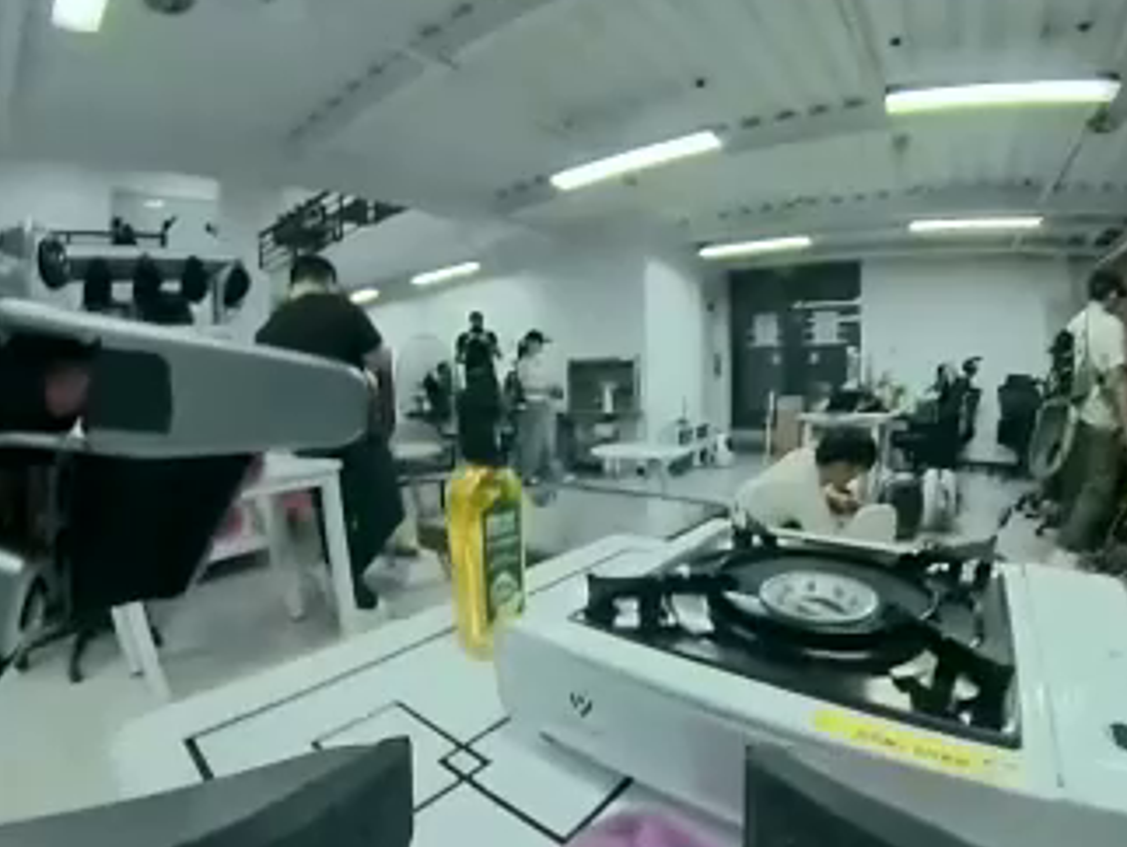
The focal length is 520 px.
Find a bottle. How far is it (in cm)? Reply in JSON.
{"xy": [484, 495], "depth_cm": 37.6}
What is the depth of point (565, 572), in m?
0.592
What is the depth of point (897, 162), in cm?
352.3
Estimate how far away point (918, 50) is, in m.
2.116
